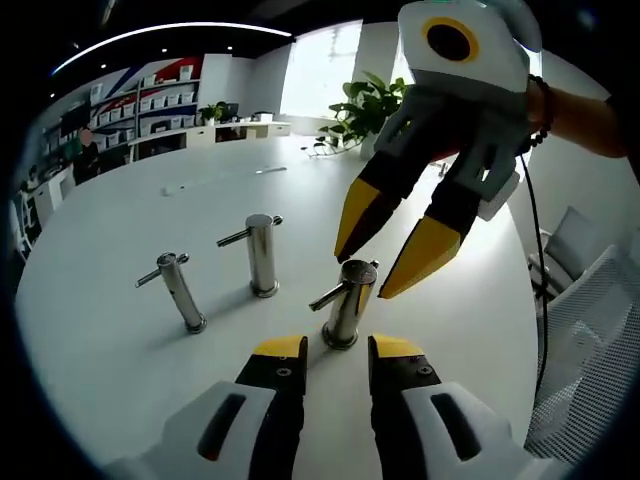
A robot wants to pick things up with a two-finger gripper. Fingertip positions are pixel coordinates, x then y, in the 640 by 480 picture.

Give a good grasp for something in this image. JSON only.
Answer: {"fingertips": [[232, 253], [288, 255]]}

